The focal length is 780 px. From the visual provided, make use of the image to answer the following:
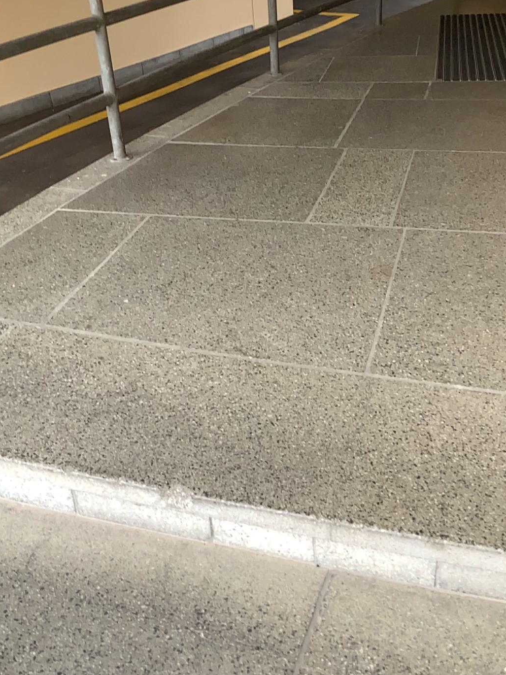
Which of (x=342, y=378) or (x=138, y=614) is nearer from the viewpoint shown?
(x=138, y=614)

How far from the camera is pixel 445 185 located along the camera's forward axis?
2391 mm

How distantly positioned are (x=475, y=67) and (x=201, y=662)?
3258 millimetres

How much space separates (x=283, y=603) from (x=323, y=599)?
7 cm

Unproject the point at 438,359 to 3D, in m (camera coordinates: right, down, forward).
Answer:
(0.37, 0.04, 1.57)

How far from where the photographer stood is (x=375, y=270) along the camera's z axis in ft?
6.32

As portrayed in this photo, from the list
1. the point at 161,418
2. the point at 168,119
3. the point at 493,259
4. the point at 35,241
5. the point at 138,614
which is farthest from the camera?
the point at 168,119

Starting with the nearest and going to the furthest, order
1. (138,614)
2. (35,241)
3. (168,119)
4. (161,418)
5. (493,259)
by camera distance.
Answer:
(138,614) < (161,418) < (493,259) < (35,241) < (168,119)

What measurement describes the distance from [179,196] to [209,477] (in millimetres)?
1308

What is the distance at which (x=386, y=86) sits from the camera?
3.45 metres

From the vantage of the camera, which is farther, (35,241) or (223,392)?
(35,241)

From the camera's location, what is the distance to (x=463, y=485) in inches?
49.8

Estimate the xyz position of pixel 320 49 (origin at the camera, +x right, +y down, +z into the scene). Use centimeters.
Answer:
(36, -156, 415)

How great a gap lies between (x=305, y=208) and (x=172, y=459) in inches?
45.1

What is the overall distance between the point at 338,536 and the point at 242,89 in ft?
8.61

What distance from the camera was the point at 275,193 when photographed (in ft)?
7.94

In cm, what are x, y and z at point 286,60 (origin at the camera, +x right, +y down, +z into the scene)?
(17, -140, 389)

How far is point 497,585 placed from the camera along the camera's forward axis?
1226mm

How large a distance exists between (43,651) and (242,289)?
3.06 feet

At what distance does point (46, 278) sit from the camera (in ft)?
6.61

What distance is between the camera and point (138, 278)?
1.98m

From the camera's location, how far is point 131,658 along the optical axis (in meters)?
1.21
